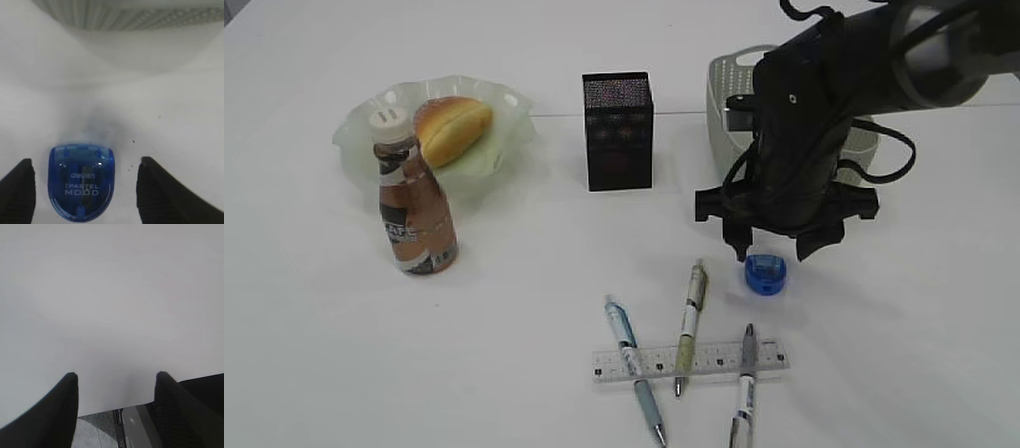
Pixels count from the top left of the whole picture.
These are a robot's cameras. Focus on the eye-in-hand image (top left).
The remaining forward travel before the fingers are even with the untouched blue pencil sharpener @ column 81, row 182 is 0.007 m.
